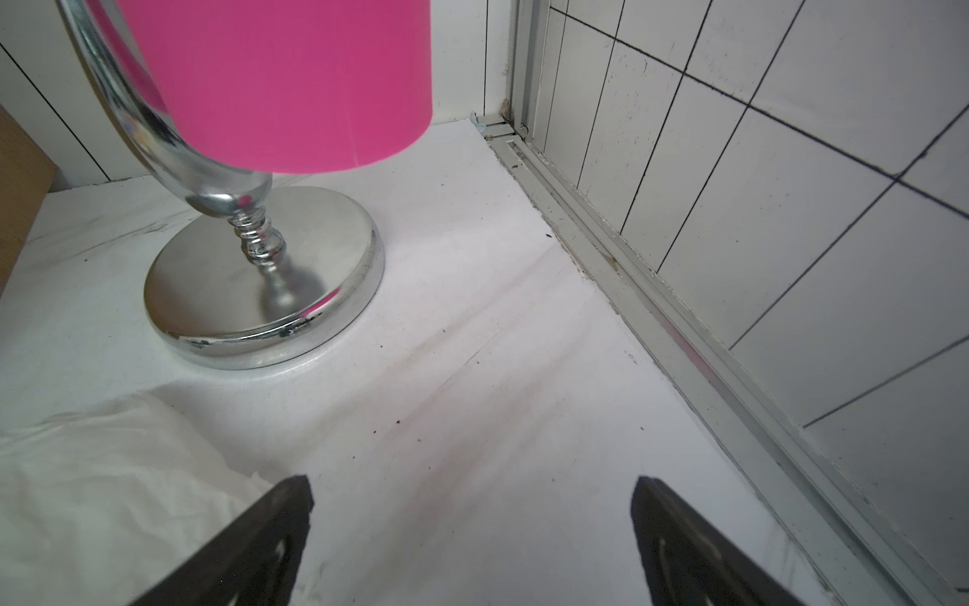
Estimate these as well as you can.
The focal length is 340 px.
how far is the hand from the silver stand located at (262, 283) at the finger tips 19.0 cm
